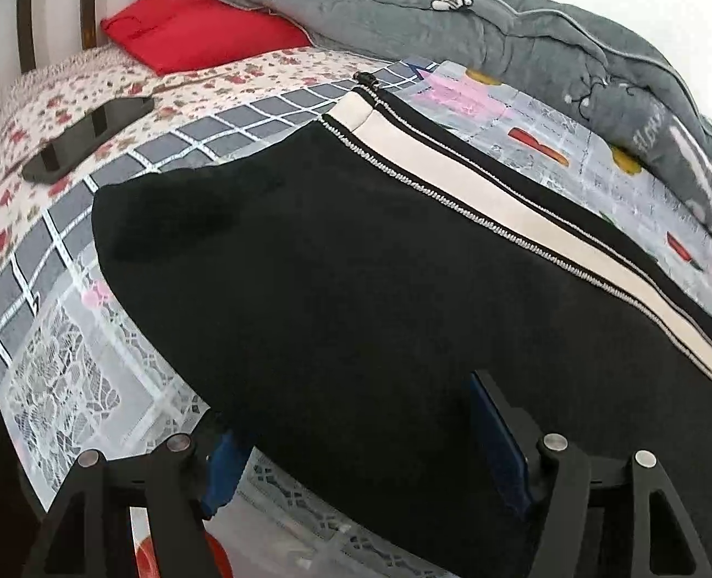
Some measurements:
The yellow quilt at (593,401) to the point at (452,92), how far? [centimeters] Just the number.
Yellow quilt not visible
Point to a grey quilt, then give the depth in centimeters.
(484,27), 39.5cm
